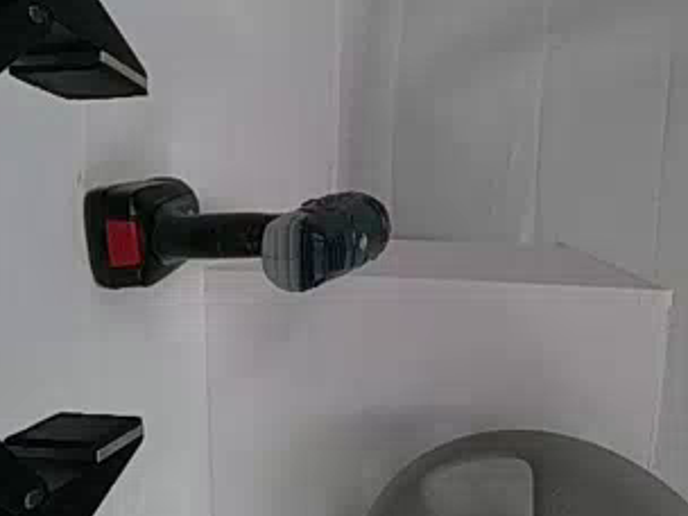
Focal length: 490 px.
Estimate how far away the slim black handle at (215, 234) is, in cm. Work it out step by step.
Actual size ≈ 2.5 cm
Edge pixels: (215, 216), (215, 256)
Size in the image = 256 − 216 = 40 px
Distance from the camera = focal length × actual size / size in the image = 490 × 2.5 / 40 = 30.6 cm
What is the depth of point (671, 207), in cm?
93.6
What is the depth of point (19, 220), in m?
0.249
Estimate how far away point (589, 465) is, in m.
0.337
